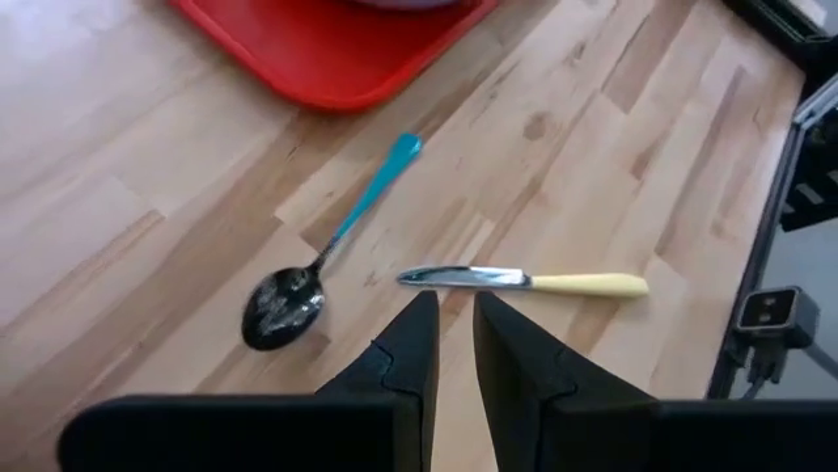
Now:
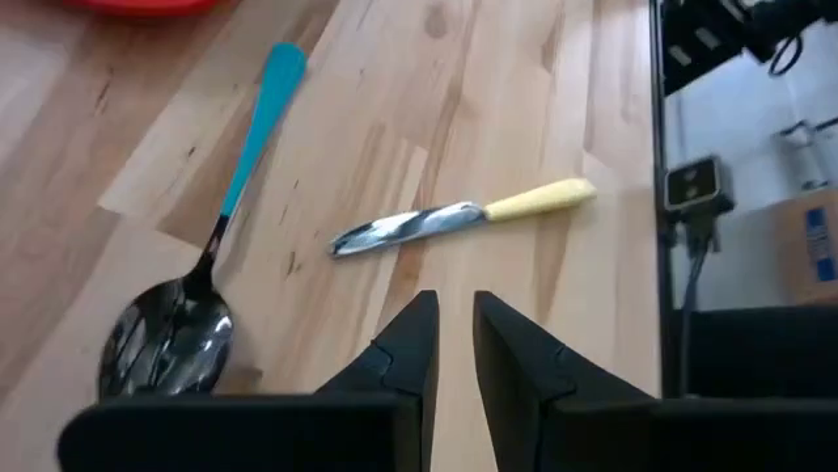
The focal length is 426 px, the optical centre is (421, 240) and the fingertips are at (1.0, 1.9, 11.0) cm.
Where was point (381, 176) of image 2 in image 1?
[452, 236]
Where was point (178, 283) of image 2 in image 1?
[300, 270]
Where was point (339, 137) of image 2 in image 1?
[429, 202]
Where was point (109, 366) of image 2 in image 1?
[252, 305]
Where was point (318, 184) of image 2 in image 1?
[403, 232]
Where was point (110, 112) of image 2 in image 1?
[294, 163]
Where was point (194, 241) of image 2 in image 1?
[316, 248]
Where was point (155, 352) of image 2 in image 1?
[277, 304]
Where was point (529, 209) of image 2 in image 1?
[574, 288]
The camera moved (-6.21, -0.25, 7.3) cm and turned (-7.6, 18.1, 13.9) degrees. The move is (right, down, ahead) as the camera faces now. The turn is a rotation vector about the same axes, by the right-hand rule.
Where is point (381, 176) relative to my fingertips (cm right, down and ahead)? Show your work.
Same point in image 1: (452, 236)
Lens distortion: small
Without the rotation = (452, 236) rotated by (7.6, -18.1, -13.9) degrees = (307, 187)
Shift in x = 307 - 381 = -74 px
Pixels from centre = 307 - 421 = -114 px
Depth = (focal length * move right - pixels from centre * move ahead) / shift = (426 * (-6.21) - (-114) * 7.3) / (-74) = (-2645.46 - (-832.2)) / (-74) = -1813.26 / (-74) = 24.5 cm
Right of the camera = (x - centre x) * depth / focal length = (381 - 421) * 24.5 / 426 = -2.3 cm
Down from the camera = (y - centre y) * depth / focal length = (176 - 240) * 24.5 / 426 = -3.7 cm
Offset = (right, down, depth) - fingertips = (-2.3, -3.7, 24.5) - (1.0, 1.9, 11.0) = (-3.3, -5.6, 13.5) cm
Would closing now pinch that exact spot? no
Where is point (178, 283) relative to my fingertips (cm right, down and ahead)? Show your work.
Same point in image 1: (300, 270)
Lens distortion: small
Without the rotation = (300, 270) rotated by (7.6, -18.1, -13.9) degrees = (143, 264)
Shift in x = 143 - 178 = -35 px
Pixels from centre = 143 - 421 = -278 px
Depth = (focal length * move right - pixels from centre * move ahead) / shift = (426 * (-6.21) - (-278) * 7.3) / (-35) = (-2645.46 - (-2029.4)) / (-35) = -616.06 / (-35) = 17.6 cm
Right of the camera = (x - centre x) * depth / focal length = (178 - 421) * 17.6 / 426 = -10.0 cm
Down from the camera = (y - centre y) * depth / focal length = (283 - 240) * 17.6 / 426 = 1.8 cm
Offset = (right, down, depth) - fingertips = (-10.0, 1.8, 17.6) - (1.0, 1.9, 11.0) = (-11.0, -0.1, 6.6) cm
Would closing now pinch that exact spot? no
